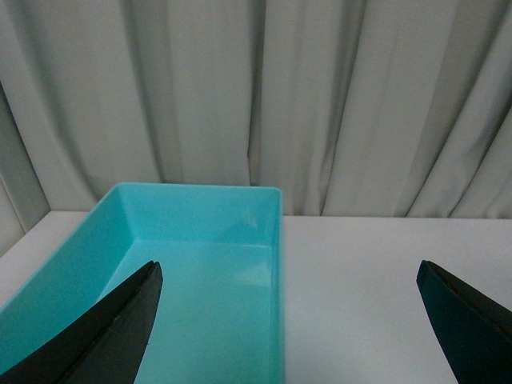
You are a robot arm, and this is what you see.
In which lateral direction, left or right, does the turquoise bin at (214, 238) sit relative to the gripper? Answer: It's left for the turquoise bin.
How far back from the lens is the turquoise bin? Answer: Approximately 496 mm.
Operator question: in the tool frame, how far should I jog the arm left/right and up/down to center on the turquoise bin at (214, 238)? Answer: It's 73 mm left and 234 mm down.
